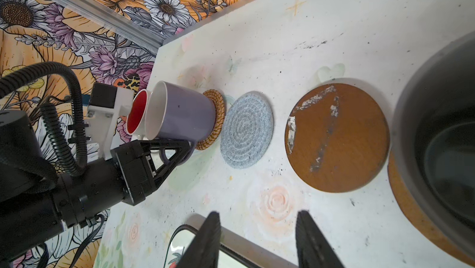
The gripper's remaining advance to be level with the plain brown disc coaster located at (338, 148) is 10.4 cm.
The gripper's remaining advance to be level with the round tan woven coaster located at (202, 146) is 23.4 cm.
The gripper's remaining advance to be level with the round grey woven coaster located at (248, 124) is 19.8 cm.
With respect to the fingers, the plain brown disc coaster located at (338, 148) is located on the right.
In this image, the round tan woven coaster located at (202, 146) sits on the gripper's left.
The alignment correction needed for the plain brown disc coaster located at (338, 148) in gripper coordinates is 8.5 cm to the right and 4.0 cm down.
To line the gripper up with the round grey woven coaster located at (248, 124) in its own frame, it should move 1.0 cm to the left and 7.1 cm down.
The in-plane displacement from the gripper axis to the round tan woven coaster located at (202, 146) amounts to 9.6 cm to the left and 13.6 cm down.
